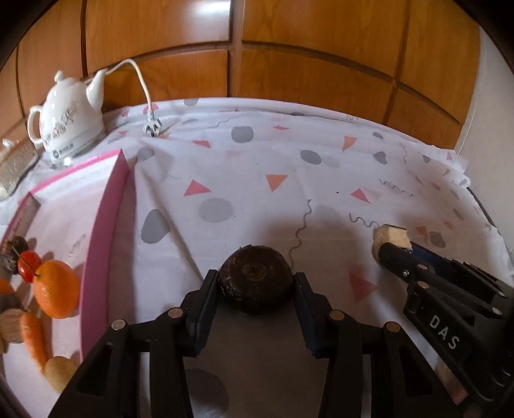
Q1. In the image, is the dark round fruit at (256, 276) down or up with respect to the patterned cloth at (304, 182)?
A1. Down.

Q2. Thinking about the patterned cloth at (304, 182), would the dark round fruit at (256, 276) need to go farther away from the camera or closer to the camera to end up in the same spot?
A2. Farther.

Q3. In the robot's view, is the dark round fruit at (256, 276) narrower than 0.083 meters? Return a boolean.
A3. True

